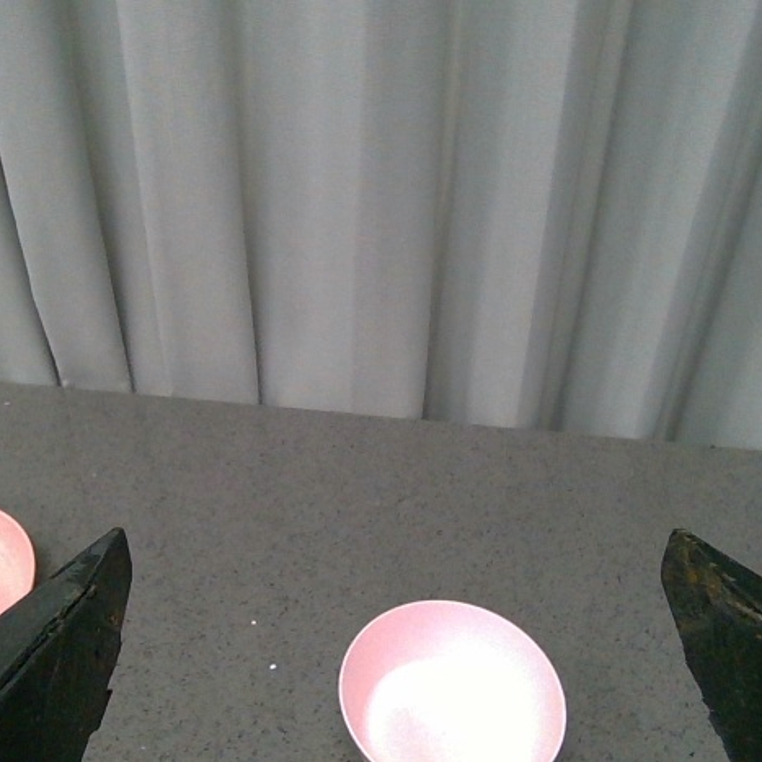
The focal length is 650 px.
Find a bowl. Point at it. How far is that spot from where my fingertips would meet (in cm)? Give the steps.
Where the fingertips would meet: at (381, 545), depth ≈ 10.0 cm
Bowl: at (451, 694), depth ≈ 40.2 cm
Forward = object depth - fingertip depth = 40.2 - 10.0 = 30.2 cm
Right of the fingertips ≈ 6.7 cm
Down from the fingertips ≈ 16.1 cm
Straight-line distance = sqrt(forward^2 + right^2 + down^2) = sqrt(30.2^2 + 6.7^2 + 16.1^2) = 34.9 cm
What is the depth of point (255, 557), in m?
0.51
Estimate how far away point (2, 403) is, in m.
0.70
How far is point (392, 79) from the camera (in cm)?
51.8
